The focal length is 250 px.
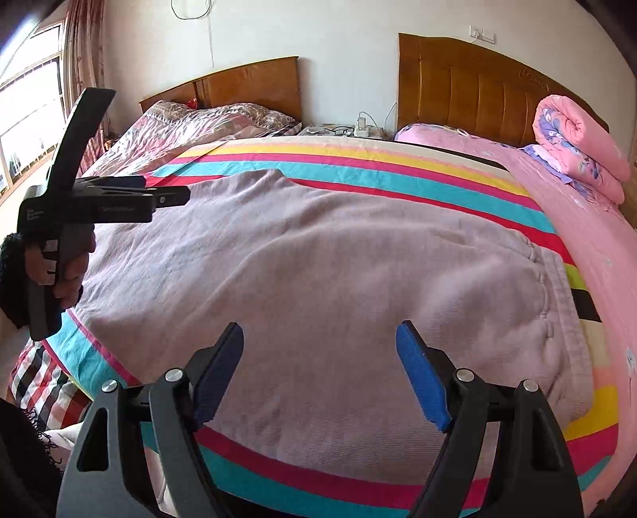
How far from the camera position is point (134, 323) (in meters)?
0.16

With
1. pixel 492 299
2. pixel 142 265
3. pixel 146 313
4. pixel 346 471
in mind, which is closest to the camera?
pixel 346 471

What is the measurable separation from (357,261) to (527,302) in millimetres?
147

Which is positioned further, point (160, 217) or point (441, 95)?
point (441, 95)

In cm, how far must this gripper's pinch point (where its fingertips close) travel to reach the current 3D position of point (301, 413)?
5.2

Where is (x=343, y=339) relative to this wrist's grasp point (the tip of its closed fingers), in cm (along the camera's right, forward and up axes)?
(1.3, 2.3, -1.2)

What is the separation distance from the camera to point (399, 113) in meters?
1.16

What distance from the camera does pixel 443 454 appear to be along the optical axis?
1.61 inches

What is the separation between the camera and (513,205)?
288 mm

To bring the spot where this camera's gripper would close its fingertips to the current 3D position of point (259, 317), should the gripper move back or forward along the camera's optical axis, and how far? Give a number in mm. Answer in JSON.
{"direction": "forward", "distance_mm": 36}

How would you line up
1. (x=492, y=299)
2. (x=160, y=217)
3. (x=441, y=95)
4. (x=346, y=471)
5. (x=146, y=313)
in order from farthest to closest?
(x=441, y=95), (x=160, y=217), (x=146, y=313), (x=492, y=299), (x=346, y=471)

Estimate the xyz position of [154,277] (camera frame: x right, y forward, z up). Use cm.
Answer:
(-16.4, 20.3, -1.4)

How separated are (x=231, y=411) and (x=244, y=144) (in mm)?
537

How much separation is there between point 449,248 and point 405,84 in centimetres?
135.7

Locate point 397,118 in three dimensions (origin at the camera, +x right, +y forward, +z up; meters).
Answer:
(0.445, 1.202, 0.842)

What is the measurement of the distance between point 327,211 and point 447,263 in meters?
0.13

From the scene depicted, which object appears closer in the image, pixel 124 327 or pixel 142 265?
pixel 124 327

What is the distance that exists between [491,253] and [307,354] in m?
0.17

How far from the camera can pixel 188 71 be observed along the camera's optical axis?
1230 mm

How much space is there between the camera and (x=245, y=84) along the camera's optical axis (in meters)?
1.26

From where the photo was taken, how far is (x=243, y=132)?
1.15 metres

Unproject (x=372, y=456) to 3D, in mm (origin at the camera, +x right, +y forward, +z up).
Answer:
(28, 101, -104)

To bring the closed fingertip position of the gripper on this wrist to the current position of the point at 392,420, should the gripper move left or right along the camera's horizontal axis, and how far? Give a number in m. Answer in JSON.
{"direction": "right", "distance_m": 0.039}

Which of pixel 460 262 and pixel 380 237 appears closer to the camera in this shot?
pixel 460 262

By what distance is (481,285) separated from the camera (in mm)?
155

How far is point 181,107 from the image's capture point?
1310mm

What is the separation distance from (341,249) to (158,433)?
0.610ft
